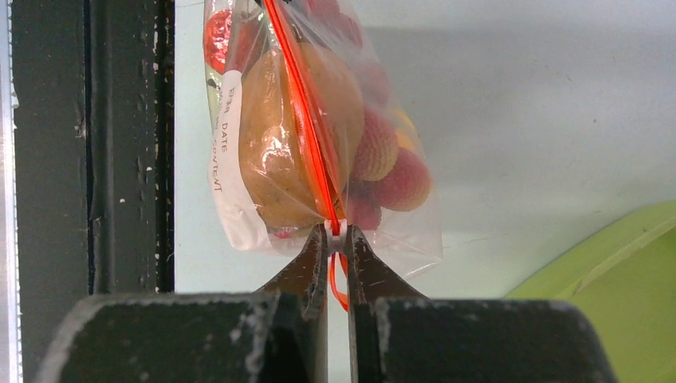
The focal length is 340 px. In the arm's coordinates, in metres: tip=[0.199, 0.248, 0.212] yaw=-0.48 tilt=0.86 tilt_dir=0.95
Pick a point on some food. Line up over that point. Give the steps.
Food: at (271, 159)
Spot straight below the gripper: (308, 203)
Error right in the image ≈ -0.029 m
Error up in the image ≈ 0.031 m
Image right, in the arm's axes = (cos(yaw), sin(yaw)) = (cos(-0.48), sin(-0.48)) = (0.887, -0.462)
Image up, in the arm's axes = (-sin(yaw), cos(yaw)) = (0.462, 0.887)
Move = error right · image right + error up · image up = -0.029 · (0.887, -0.462) + 0.031 · (0.462, 0.887) = (-0.011, 0.041) m
Goal = tip + move = (0.199, 0.248) + (-0.011, 0.041) = (0.188, 0.289) m
Distance to move = √((-0.011)² + 0.041²) = 0.042 m
Lined up before the move (within 0.02 m)? 0.042 ≥ 0.02, so no
